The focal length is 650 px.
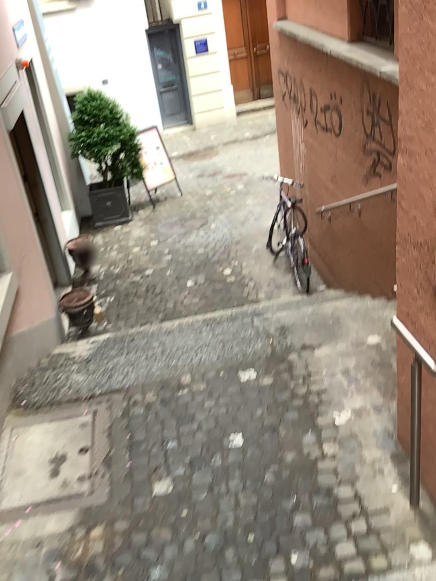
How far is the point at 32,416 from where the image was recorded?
3.98 m

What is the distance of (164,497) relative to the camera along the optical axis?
3218mm

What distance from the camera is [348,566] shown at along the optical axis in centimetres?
268

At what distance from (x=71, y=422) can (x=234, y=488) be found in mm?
1187

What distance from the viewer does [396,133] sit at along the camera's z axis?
8.51ft

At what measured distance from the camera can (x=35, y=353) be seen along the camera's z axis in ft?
15.6

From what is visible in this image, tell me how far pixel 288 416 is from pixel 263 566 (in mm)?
1028

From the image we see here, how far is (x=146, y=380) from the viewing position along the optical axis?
4.19m

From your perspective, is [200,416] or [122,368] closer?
[200,416]

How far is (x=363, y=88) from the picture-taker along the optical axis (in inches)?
182

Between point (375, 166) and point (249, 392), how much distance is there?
2049 millimetres

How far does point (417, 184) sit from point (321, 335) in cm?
209

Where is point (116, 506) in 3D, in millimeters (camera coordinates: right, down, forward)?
(-499, 1064, 3204)

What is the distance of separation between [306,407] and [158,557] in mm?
1230

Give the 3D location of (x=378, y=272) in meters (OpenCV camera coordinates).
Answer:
(1.18, -0.14, 4.75)

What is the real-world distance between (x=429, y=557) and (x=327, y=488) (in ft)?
1.95

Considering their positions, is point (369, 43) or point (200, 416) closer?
point (200, 416)

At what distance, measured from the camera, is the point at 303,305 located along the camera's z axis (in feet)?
16.2

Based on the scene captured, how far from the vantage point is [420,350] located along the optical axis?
8.24 feet

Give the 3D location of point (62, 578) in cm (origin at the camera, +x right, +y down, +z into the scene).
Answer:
(-67, 125, 283)
